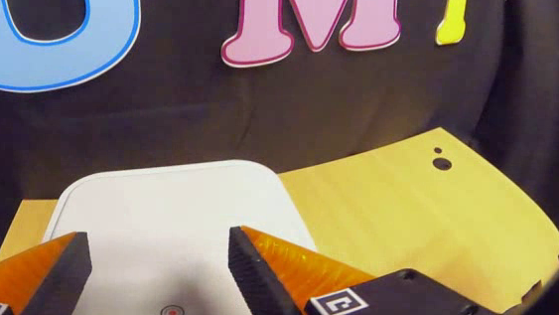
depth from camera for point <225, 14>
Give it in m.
about 0.392 metres
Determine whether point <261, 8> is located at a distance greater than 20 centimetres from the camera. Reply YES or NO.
YES
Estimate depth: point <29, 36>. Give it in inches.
about 10.8 inches
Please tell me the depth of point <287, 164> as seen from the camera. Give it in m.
about 0.724 metres
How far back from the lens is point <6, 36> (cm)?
about 25.4 centimetres
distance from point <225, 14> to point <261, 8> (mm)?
about 54 millimetres
